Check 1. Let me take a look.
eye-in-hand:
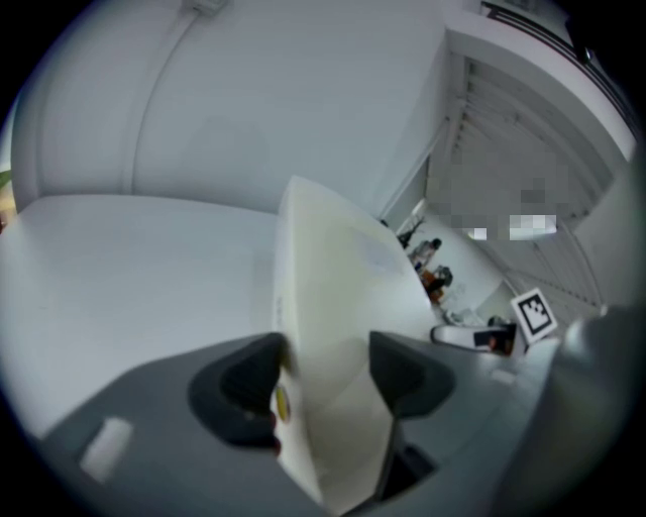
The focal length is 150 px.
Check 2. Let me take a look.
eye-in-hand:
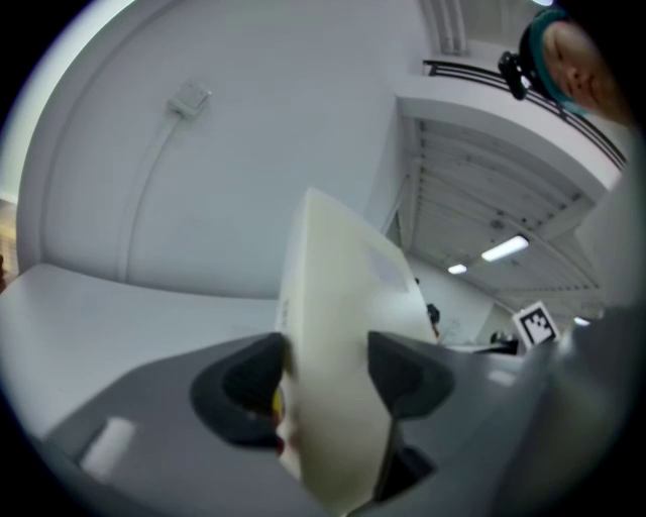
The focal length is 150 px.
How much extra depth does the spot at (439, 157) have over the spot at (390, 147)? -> approximately 10.7 inches
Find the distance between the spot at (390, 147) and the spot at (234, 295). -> approximately 60.2 inches
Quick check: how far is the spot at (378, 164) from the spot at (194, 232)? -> approximately 48.6 inches
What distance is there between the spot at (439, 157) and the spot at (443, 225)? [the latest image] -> approximately 68.8 inches
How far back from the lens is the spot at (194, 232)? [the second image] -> approximately 14.6 inches
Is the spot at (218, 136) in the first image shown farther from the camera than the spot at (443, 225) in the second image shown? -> no
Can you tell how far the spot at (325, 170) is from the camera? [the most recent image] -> approximately 26.4 inches
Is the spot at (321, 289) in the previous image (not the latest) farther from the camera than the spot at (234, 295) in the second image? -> no
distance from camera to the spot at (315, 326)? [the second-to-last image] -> approximately 3.4 inches
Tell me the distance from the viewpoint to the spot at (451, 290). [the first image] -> approximately 168.5 inches
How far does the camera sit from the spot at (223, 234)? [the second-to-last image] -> approximately 11.2 inches
